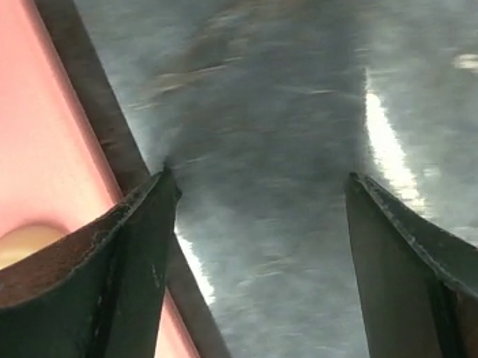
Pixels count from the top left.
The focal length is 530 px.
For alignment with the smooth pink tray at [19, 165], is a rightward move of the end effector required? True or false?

False.

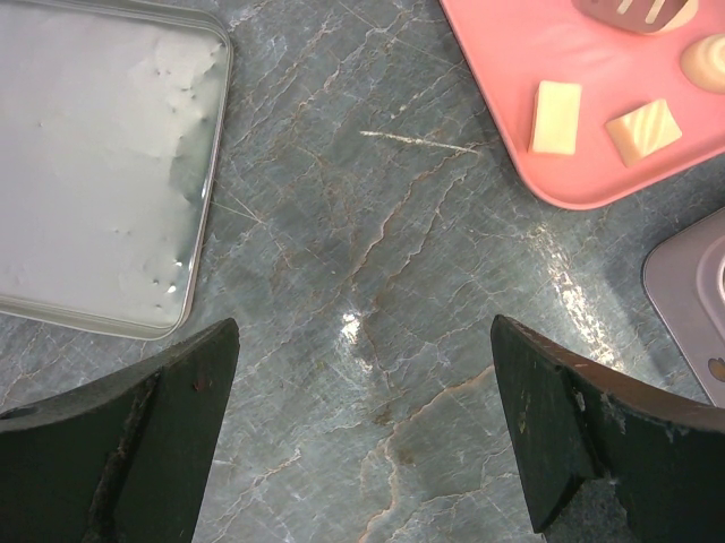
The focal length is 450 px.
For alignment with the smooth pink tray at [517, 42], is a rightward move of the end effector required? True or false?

True.

